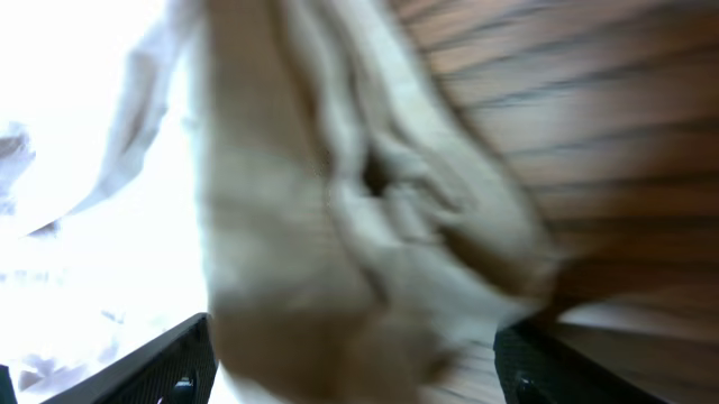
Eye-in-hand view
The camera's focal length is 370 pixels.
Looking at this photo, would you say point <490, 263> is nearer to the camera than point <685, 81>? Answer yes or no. no
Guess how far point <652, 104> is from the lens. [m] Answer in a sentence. The estimated depth of point <652, 104> from the camera is 0.067 m.
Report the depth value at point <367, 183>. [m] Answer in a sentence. The camera is separated from point <367, 183> by 0.102 m.
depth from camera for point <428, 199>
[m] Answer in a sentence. The camera sees point <428, 199> at a depth of 0.094 m.
